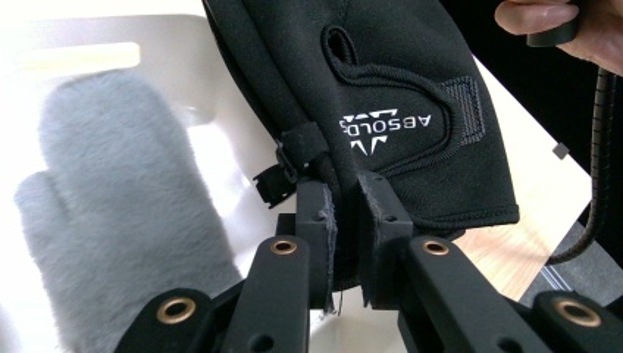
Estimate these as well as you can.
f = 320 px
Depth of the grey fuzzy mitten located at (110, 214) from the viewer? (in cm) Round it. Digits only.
17
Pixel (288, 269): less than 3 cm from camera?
no
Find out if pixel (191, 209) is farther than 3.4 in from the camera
yes
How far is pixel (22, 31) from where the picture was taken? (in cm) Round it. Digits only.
18
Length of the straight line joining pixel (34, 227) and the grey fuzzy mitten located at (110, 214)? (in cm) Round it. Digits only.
5
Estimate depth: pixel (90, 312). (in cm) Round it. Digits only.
15
